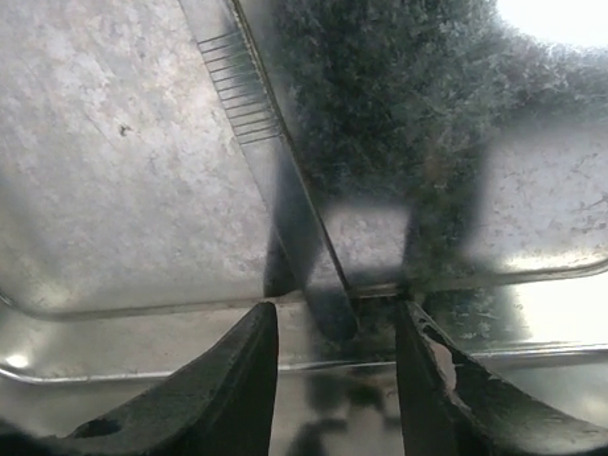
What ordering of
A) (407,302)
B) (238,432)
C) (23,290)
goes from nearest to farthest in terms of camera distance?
(238,432) < (407,302) < (23,290)

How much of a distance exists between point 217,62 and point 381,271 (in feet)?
0.213

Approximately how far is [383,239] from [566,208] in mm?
43

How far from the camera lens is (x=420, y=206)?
0.134 m

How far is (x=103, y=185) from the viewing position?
0.145m

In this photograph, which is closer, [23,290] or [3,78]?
[3,78]

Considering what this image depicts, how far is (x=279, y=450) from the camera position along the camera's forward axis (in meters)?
0.156

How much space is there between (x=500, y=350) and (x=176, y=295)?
0.093m

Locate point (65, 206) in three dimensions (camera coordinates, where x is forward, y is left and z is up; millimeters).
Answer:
(152, 61, 5)

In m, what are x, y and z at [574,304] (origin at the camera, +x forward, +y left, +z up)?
(0.144, -0.071, -0.020)

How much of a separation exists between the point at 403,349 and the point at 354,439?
0.149 feet

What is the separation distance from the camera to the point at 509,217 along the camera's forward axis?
13.1 cm

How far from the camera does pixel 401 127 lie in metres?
0.123

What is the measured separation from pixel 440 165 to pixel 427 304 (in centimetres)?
4.3

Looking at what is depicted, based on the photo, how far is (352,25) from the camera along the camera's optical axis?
11.3 cm

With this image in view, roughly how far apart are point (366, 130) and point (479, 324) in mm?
65

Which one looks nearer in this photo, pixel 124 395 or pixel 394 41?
pixel 394 41

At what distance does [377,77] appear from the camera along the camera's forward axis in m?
0.118

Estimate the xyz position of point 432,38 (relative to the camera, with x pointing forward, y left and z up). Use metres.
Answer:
(0.111, -0.025, 0.037)

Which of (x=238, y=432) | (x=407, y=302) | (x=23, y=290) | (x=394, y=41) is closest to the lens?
(x=238, y=432)

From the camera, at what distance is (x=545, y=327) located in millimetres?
150

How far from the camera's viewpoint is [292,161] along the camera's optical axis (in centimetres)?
13.3
